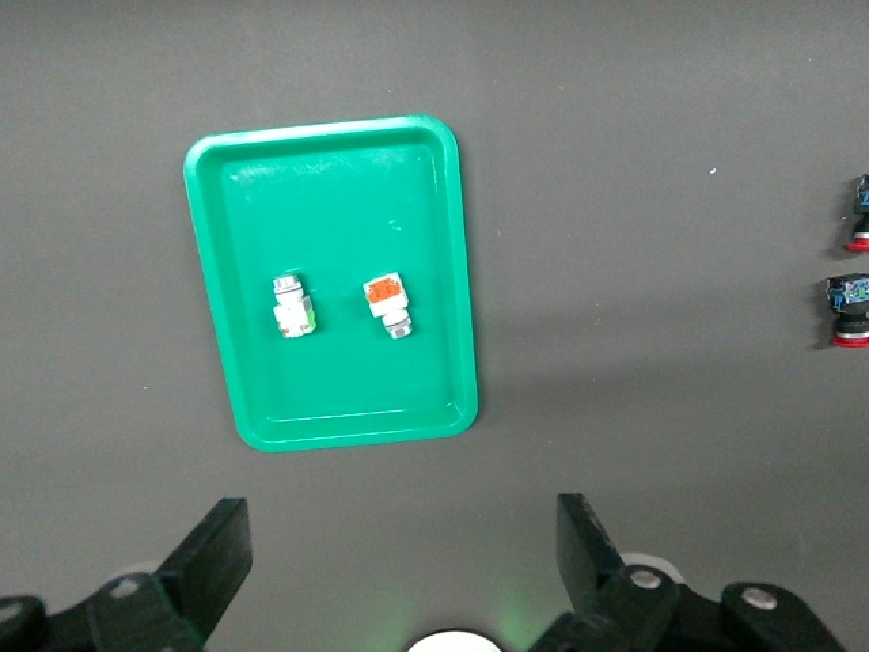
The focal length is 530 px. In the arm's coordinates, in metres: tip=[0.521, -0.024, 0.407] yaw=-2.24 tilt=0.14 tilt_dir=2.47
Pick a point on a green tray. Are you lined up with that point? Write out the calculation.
Green tray: pixel (342, 204)
Spot straight below the gripper: (428, 302)
Error right in the image ≈ -0.085 m
Error up in the image ≈ 0.104 m
Image right, in the arm's axes = (cos(yaw), sin(yaw)) = (cos(-2.24), sin(-2.24)) = (-0.620, -0.784)
Image up, in the arm's axes = (-sin(yaw), cos(yaw)) = (0.784, -0.620)
Move = error right × image right + error up × image up = -0.085 × (-0.620, -0.784) + 0.104 × (0.784, -0.620) = (0.134, 0.002) m
Goal = tip + move = (0.521, -0.024) + (0.134, 0.002) = (0.655, -0.022) m
Length of the move = √(0.134² + 0.002²) = 0.134 m
Lined up (within 0.02 m)? 0.134 ≥ 0.02, so no
